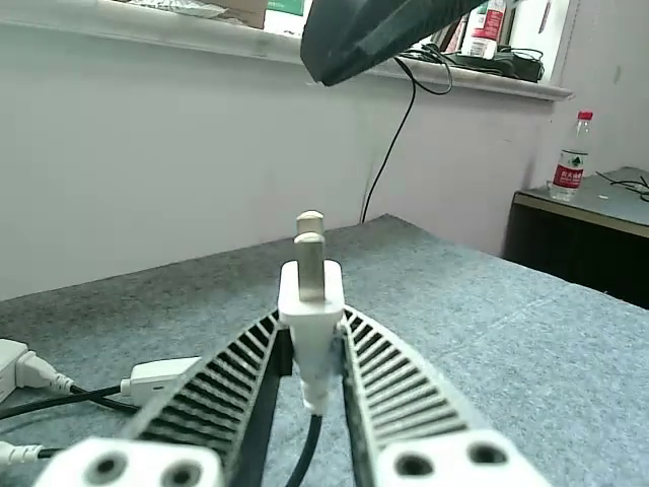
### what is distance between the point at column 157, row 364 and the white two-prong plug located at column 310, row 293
23 cm

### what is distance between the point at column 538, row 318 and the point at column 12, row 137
52 cm

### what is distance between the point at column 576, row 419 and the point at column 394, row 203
54 cm

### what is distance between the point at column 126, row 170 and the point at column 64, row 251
10 cm

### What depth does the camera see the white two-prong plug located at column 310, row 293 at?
12 cm

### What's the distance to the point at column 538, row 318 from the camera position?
48 cm

